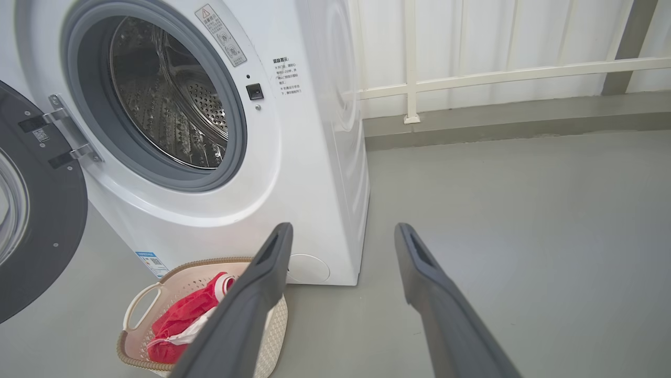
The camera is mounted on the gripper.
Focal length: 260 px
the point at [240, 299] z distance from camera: 6.4cm
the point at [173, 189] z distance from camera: 51.0cm
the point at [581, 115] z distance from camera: 93.1cm
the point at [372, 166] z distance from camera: 103.8cm
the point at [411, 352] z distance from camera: 43.4cm
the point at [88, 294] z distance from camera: 71.4cm
